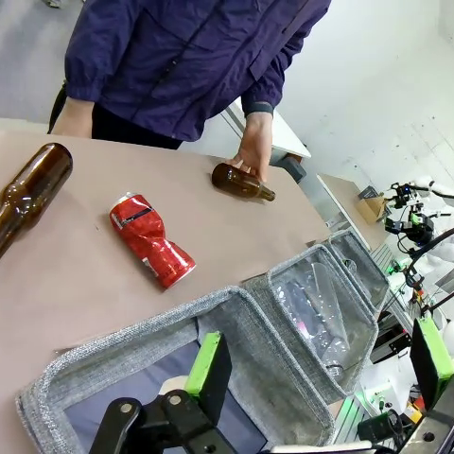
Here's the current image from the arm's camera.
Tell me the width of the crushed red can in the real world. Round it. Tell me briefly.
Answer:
Looks like 5 cm.
